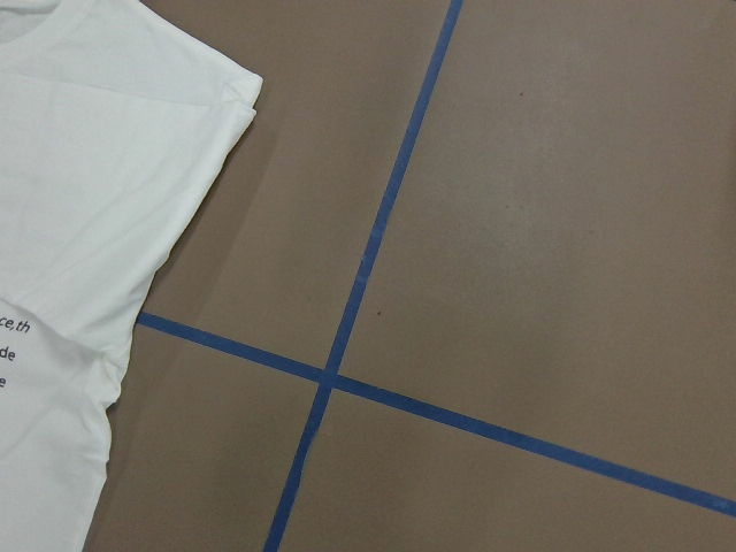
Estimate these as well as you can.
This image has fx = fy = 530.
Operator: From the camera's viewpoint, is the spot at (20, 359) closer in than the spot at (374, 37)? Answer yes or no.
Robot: Yes.
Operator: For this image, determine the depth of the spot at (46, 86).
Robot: About 46 centimetres.
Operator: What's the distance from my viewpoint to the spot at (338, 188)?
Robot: About 42 centimetres.
